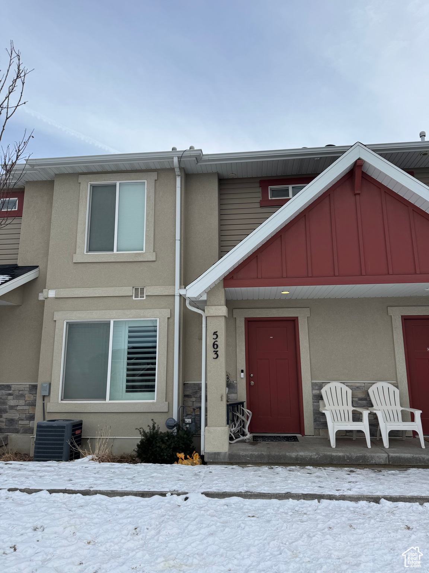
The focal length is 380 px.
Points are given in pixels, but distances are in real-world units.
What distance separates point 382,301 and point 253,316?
2.40 metres

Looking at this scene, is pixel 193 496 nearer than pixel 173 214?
Yes

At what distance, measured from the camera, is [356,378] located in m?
6.77

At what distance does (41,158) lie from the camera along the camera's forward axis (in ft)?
23.4

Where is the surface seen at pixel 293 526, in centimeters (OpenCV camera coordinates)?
(73, 222, 349)

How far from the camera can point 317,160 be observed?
7109 mm

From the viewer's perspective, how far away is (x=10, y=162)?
4586 millimetres

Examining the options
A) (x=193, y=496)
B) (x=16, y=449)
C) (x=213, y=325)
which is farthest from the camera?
(x=16, y=449)

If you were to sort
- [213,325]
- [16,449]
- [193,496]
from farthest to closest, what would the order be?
[16,449] > [213,325] > [193,496]

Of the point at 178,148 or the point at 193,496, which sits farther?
the point at 178,148

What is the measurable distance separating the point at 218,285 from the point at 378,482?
332 centimetres

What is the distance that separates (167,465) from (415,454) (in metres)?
3.57

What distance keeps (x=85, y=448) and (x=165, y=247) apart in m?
3.87

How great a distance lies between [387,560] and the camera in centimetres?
294

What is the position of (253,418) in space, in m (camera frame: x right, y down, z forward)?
(0.73, 2.43, 6.95)

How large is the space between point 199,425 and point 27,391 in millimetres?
3331

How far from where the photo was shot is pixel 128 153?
23.0 ft

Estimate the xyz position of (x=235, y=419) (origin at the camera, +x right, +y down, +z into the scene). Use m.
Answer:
(0.35, 2.27, 6.45)

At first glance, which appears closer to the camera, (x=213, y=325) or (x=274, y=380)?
(x=213, y=325)

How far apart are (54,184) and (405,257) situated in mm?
6702

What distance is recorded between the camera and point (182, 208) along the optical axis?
286 inches

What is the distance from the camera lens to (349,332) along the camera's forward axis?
692 cm

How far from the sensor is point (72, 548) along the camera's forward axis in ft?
10.3
